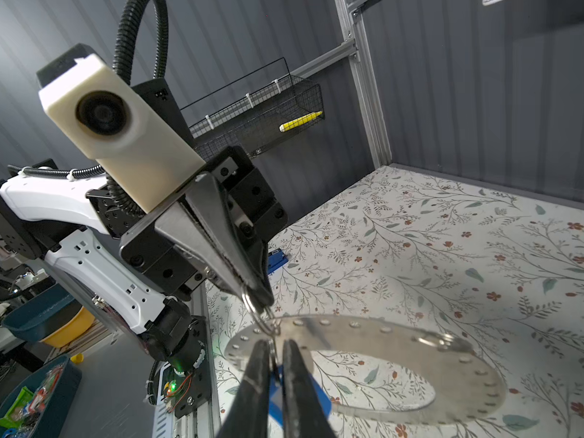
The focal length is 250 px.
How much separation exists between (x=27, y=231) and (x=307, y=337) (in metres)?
0.46

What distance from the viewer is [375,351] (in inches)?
4.80

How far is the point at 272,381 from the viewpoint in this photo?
83mm

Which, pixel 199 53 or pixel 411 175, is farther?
pixel 411 175

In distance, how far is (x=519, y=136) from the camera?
0.53m

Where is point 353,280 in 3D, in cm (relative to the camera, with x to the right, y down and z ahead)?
(12.7, 12.2, 53.2)

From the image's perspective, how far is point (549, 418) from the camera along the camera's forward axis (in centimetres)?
28.6

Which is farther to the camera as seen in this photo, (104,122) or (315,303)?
(315,303)

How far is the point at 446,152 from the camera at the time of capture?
2.264 feet

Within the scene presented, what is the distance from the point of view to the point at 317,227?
0.74m

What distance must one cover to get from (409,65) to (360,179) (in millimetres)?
330

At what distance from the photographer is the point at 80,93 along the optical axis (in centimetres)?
10.0

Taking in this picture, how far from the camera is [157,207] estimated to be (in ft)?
0.52

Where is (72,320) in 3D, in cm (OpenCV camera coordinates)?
(-71.5, 30.9, 76.2)

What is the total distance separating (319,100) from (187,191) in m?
0.55

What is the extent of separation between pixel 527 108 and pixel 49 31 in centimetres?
99.1

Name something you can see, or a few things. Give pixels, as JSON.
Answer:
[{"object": "keyring", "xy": [433, 354]}]

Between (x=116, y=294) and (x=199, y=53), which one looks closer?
(x=116, y=294)
